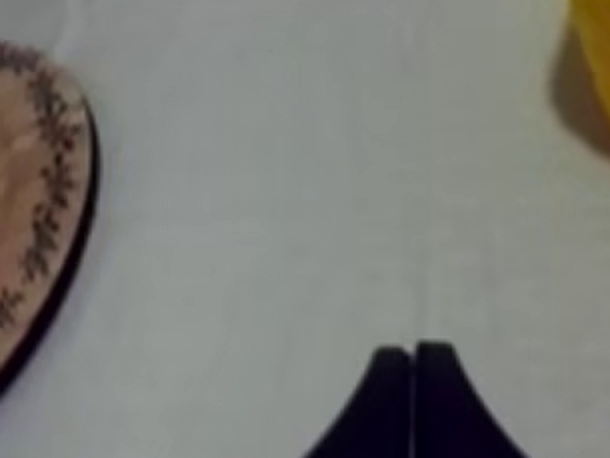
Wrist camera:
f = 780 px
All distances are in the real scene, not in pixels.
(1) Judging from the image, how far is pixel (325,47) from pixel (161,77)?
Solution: 9.2 cm
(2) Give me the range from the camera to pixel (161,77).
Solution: 41.6 cm
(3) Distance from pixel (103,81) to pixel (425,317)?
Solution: 23.8 cm
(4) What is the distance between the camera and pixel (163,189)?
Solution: 36.7 cm
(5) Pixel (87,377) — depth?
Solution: 31.5 cm
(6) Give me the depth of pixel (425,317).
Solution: 29.7 cm
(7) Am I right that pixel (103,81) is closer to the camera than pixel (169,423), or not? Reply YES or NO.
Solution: NO
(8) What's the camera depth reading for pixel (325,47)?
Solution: 40.2 cm
